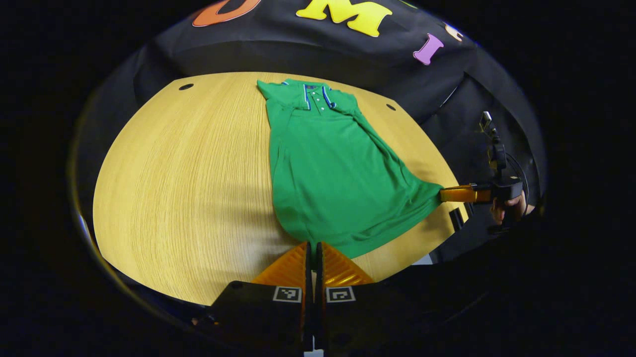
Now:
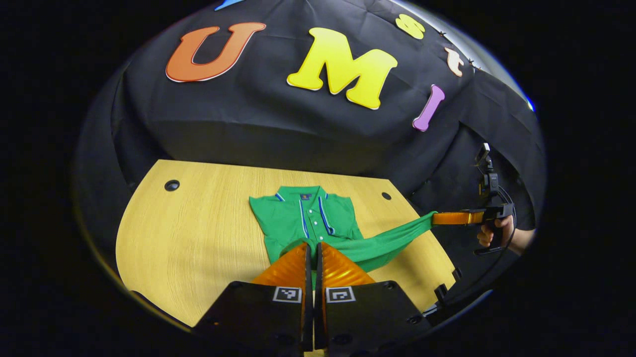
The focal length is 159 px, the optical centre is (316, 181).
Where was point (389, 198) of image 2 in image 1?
[394, 109]
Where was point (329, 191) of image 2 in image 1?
[333, 87]
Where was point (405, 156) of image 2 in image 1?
[409, 81]
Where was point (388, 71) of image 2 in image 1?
[384, 15]
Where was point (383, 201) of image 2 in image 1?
[388, 109]
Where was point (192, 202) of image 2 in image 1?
[205, 93]
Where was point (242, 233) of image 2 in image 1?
[247, 103]
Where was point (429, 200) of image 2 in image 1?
[437, 133]
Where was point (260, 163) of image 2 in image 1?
[269, 71]
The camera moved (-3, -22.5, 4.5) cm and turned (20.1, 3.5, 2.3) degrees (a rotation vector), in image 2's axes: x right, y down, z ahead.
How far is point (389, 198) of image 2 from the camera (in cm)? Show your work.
Match in image 1: (394, 109)
Lens distortion: too large to triangulate
Depth ≈ 63.5 cm
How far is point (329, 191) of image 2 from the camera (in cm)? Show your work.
Match in image 1: (333, 87)
Lens distortion: too large to triangulate
Depth ≈ 56.3 cm
